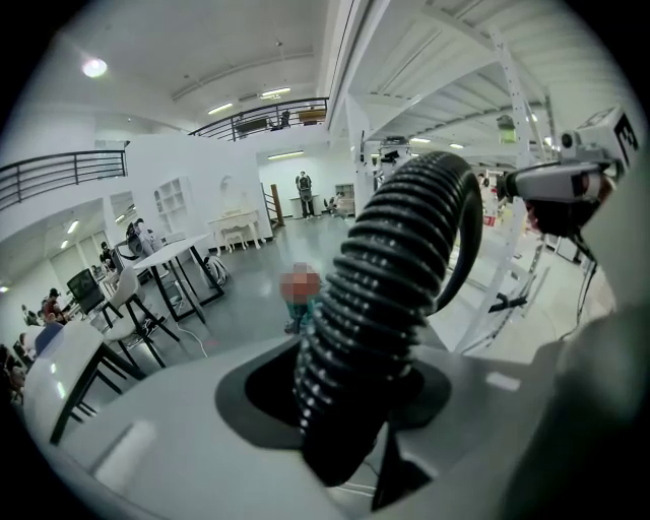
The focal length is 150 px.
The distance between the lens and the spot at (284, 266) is 2.20 metres.
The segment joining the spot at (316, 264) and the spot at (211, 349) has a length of 1.57 metres.
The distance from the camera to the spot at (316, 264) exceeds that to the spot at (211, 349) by 1.16 metres.
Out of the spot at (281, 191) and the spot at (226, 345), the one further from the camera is the spot at (281, 191).
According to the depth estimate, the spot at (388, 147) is 1.19 metres from the camera.
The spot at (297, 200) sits 5.31 metres from the camera.
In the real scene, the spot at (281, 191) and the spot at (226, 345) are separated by 5.36 metres, point to point.
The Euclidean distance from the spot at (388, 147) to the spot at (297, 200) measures 4.60 metres.
